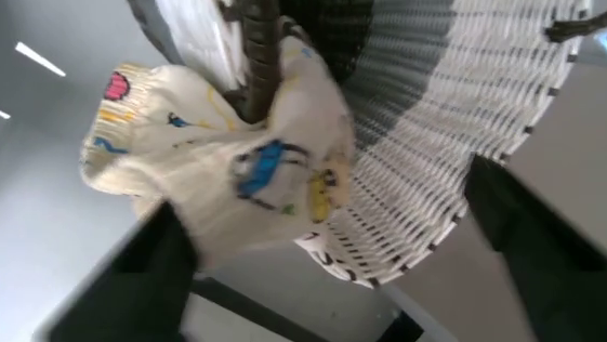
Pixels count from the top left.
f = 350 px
Is the spot at (393, 241) nearer to the camera than the spot at (66, 78), or the other way round?
the spot at (393, 241)
How far off is the spot at (430, 174) from the spot at (66, 78)? Answer in millimeters.
524 mm
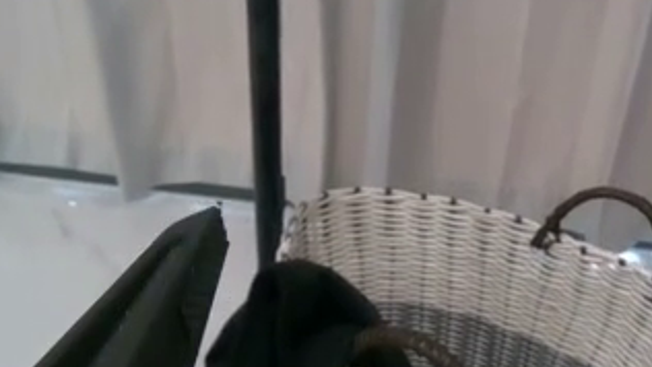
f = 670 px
Is the spot at (558, 269) nearer to the camera than the spot at (71, 281), or the other way round?
the spot at (558, 269)
How far off is the spot at (283, 250) from the spot at (58, 192)? Answer in millimeters.
1073 mm
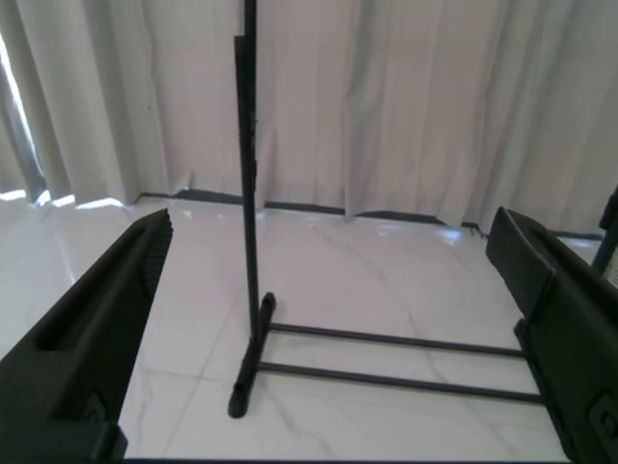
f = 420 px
How far off is the spot at (415, 415) from the spot at (331, 204)? Answer in millimeters.
966 mm
